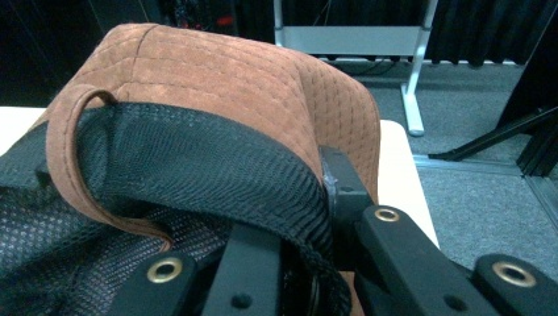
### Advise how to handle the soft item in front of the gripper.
Grip a fold of the fabric firmly and lift slowly, so the mesh doesn't snag on the fingers.

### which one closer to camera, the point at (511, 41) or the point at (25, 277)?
the point at (25, 277)

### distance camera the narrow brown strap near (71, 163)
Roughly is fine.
7 centimeters

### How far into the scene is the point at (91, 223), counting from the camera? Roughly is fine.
8 centimeters

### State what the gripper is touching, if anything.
The gripper's fingers are up against a soft item made of brown quilted fabric and dark mesh.

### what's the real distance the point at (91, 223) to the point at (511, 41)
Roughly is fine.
241 centimeters

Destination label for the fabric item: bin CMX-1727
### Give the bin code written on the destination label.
The bin code is CMX-1727.

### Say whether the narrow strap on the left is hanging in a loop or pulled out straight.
The narrow strap is hanging in a curved loop.

